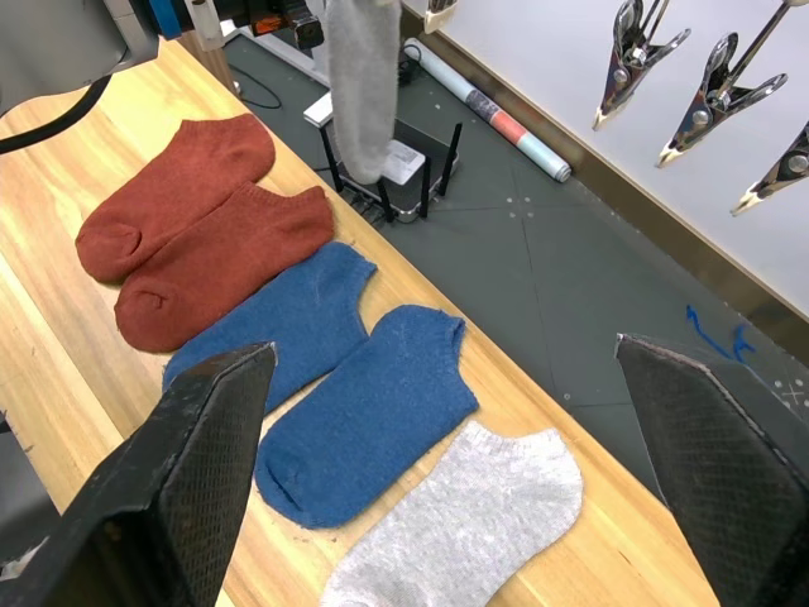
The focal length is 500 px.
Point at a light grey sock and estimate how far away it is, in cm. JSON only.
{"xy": [498, 498], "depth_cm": 32.5}
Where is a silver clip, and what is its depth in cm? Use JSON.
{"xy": [636, 56], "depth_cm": 20.2}
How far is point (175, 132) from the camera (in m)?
0.474
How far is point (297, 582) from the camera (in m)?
0.306
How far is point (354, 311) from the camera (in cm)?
38.2
